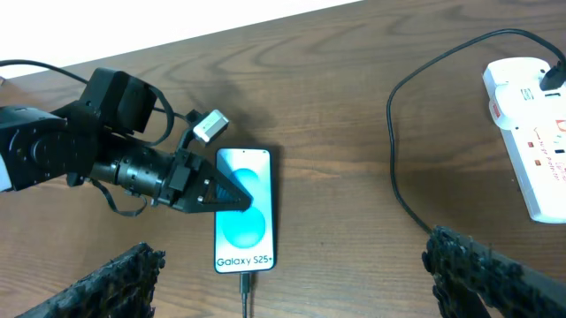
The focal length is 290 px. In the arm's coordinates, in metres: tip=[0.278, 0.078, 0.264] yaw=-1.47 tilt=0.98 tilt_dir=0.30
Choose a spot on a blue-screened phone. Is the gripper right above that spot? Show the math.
Blue-screened phone: pixel (244, 229)
Where the gripper would land: (349, 305)
Error right in the image ≈ -0.118 m
Error up in the image ≈ 0.085 m
Image right, in the arm's axes = (cos(yaw), sin(yaw)) = (cos(-1.47), sin(-1.47)) = (0.101, -0.995)
Image up, in the arm's axes = (-sin(yaw), cos(yaw)) = (0.995, 0.101)
Move = error right * image right + error up * image up = -0.118 * (0.101, -0.995) + 0.085 * (0.995, 0.101) = (0.073, 0.126) m
Target = tip + move = (0.278, 0.078) + (0.073, 0.126) = (0.351, 0.204) m
Length of the move = sqrt(0.073^2 + 0.126^2) = 0.146 m
Lined up (within 0.02 m)? 0.146 >= 0.02, so no
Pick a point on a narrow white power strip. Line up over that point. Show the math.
Narrow white power strip: pixel (527, 109)
Where the gripper would land: (349, 305)
Error right in the image ≈ 0.208 m
Error up in the image ≈ 0.179 m
Image right, in the arm's axes = (cos(yaw), sin(yaw)) = (cos(-1.47), sin(-1.47)) = (0.101, -0.995)
Image up, in the arm's axes = (-sin(yaw), cos(yaw)) = (0.995, 0.101)
Move = error right * image right + error up * image up = 0.208 * (0.101, -0.995) + 0.179 * (0.995, 0.101) = (0.199, -0.189) m
Target = tip + move = (0.278, 0.078) + (0.199, -0.189) = (0.477, -0.111) m
Length of the move = sqrt(0.199^2 + (-0.189)^2) = 0.274 m
Lined up already (within 0.02 m)? 0.274 >= 0.02, so no
